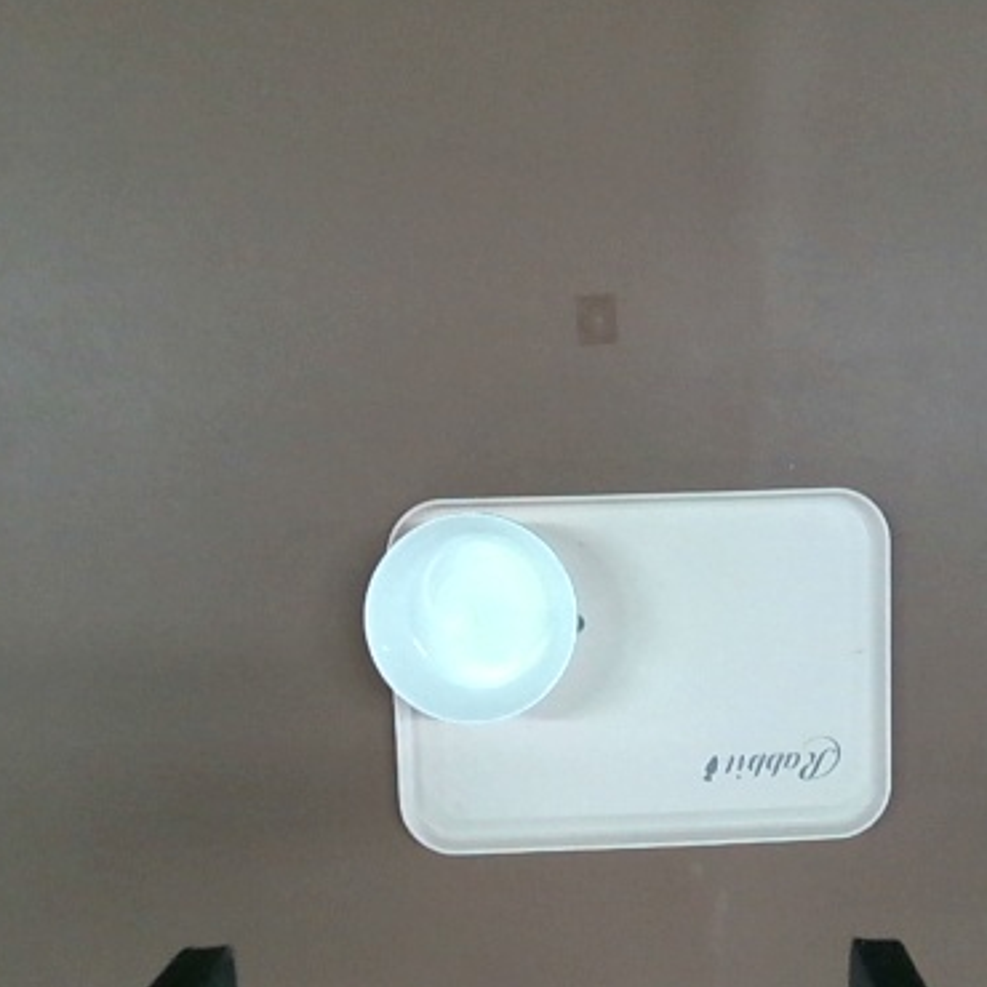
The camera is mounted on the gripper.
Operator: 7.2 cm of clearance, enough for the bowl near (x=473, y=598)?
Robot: nope
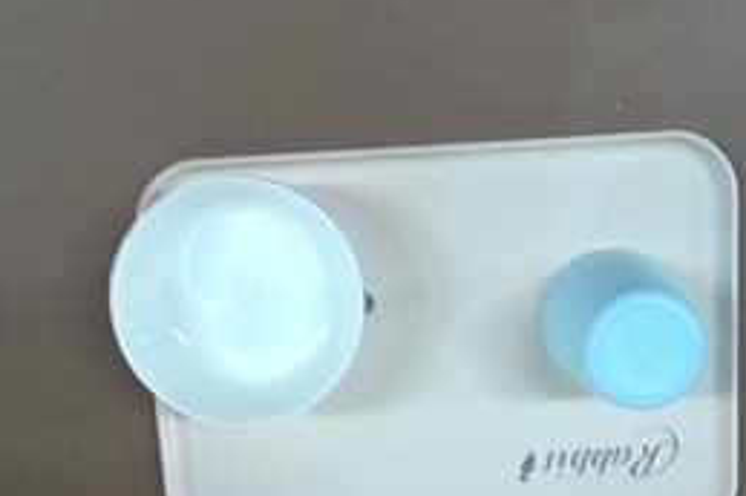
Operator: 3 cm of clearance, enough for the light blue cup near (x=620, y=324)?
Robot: nope
